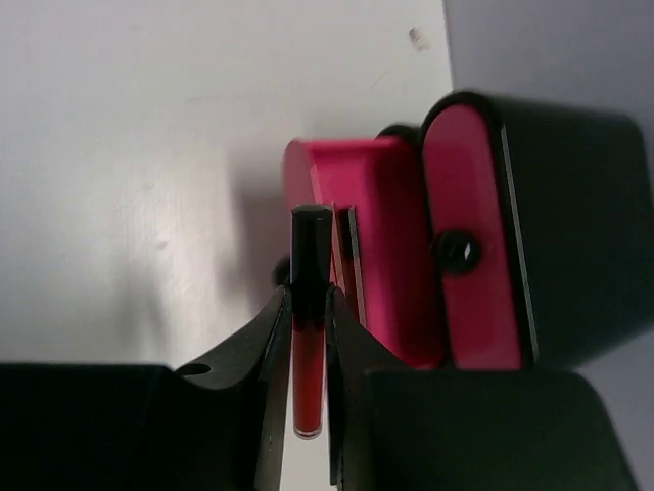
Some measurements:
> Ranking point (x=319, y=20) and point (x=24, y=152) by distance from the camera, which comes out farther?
Point (x=319, y=20).
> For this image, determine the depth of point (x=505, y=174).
22.6 centimeters.
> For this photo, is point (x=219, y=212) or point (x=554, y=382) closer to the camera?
Point (x=554, y=382).
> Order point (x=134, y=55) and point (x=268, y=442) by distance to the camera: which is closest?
Point (x=268, y=442).
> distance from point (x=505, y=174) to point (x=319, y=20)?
26.9 centimeters.
